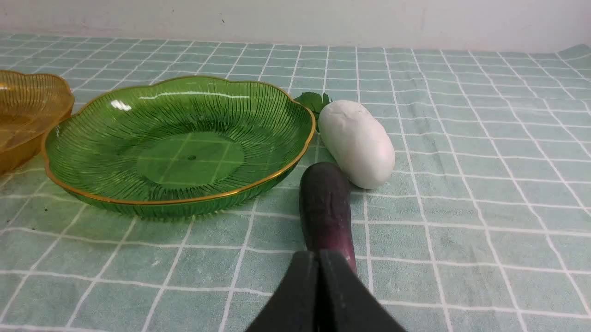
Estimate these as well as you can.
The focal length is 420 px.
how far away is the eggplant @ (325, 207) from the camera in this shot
roughly 31.5 centimetres
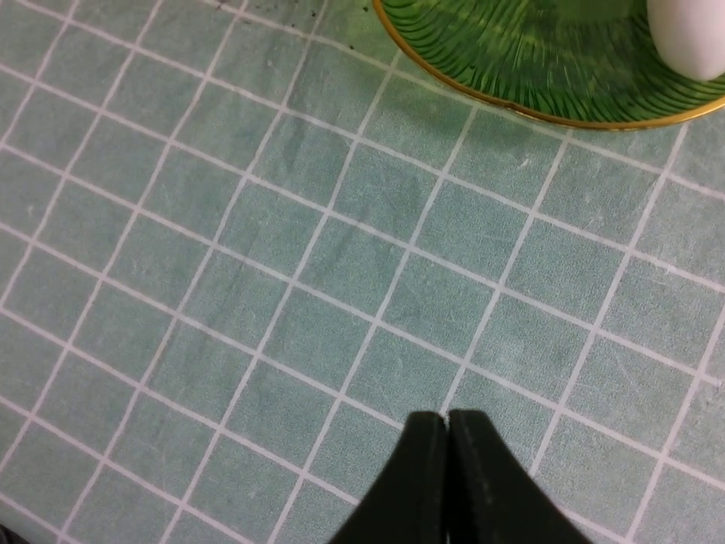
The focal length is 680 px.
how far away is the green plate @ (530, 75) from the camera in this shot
roughly 33.4 centimetres
